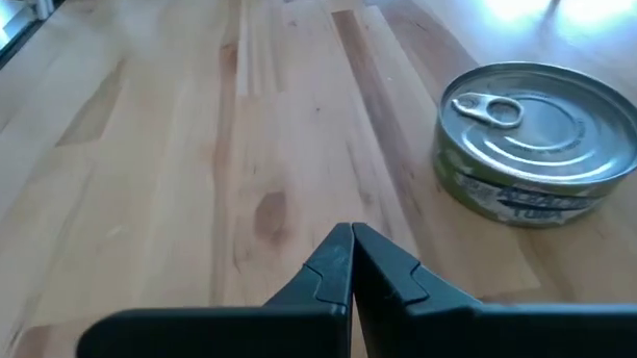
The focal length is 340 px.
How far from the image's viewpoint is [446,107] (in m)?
0.169

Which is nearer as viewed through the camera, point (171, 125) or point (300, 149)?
point (300, 149)

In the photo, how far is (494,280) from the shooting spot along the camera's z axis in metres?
0.139

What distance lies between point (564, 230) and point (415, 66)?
0.149m

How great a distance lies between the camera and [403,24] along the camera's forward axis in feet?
0.950

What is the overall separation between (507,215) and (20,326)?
22.1 cm

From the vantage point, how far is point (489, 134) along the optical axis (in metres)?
0.152

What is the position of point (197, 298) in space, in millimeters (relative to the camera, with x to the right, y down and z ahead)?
(-53, 52, 149)

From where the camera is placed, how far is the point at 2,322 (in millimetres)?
152

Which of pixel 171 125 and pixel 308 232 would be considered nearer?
pixel 308 232

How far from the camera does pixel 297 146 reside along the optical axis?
205 millimetres

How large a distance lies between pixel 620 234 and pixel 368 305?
13.7 cm

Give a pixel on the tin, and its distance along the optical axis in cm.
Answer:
(539, 136), 14.7 cm

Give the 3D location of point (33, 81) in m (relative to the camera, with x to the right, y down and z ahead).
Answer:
(-0.247, -0.084, 0.296)

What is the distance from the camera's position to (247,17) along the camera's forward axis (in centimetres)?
33.4

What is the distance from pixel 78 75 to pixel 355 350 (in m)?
0.317

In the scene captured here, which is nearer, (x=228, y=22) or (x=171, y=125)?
(x=171, y=125)

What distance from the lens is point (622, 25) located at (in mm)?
251
